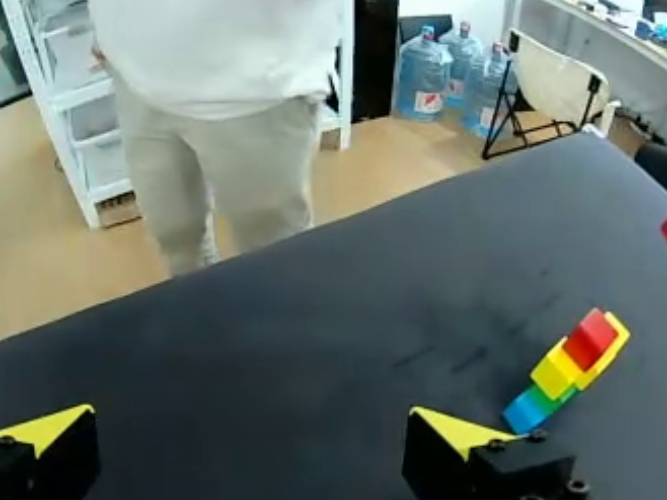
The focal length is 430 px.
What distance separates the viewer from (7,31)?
190.6 centimetres

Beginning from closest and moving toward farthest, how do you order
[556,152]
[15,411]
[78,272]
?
1. [15,411]
2. [556,152]
3. [78,272]

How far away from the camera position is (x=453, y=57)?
6.343ft

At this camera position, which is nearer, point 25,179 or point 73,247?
point 73,247

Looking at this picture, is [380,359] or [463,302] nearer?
[380,359]

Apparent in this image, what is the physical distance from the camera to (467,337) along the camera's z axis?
39.8 centimetres

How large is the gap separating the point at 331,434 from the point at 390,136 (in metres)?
1.793

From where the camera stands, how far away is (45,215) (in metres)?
1.495

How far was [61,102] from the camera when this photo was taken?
42.78 inches

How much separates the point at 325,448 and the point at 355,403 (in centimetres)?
4.7

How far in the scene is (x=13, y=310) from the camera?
1.173m

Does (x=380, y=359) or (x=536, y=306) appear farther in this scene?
(x=536, y=306)

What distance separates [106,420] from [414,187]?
1.554 metres

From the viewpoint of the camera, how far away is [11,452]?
58 millimetres

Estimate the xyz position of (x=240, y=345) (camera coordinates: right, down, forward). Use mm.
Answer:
(-83, 87, 375)

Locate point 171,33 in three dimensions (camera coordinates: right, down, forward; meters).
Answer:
(-0.178, -0.257, 0.427)

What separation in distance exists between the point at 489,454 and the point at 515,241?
1.520 feet

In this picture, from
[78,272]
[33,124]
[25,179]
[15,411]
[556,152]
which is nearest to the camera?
[15,411]

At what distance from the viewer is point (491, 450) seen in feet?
0.250

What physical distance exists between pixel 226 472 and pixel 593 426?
34.1 centimetres

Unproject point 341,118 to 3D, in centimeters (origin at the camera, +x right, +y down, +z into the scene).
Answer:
(4.8, -56.2, 177.4)

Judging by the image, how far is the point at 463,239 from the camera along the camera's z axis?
0.486m

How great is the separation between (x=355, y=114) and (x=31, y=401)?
1899 mm
